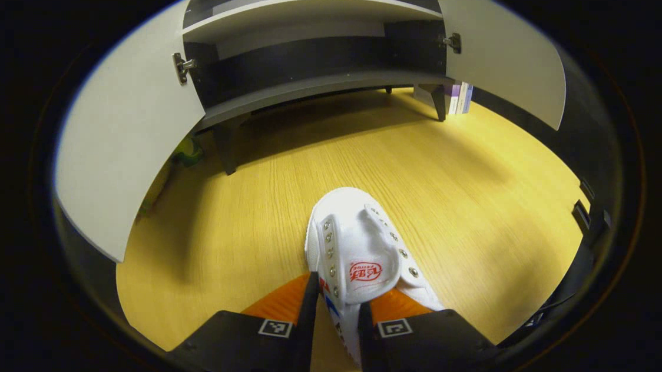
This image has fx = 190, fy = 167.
Work out how far the open shoe cabinet at (x=311, y=85) is from the camera's viewpoint. (Unit: centimetres) Round it. Just the number.
23

Estimate depth: the white canvas shoe at (x=358, y=255). (Unit: centimetres) Round it. Just the number.
12

Roughly how much farther back than the tabletop at (x=240, y=208) is the spot at (x=194, y=176) (centimetres)? Round it. Just the number.
7

Tell me: the spot at (x=361, y=233) or the spot at (x=417, y=209), which is nearer the camera?
spot at (x=361, y=233)

What distance separates the spot at (x=231, y=115) from the camera (centimetres)? Round it. Just the number.
21

Does the spot at (x=192, y=269) sit beyond the 10 centimeters mark from the camera? Reply YES or NO.
YES

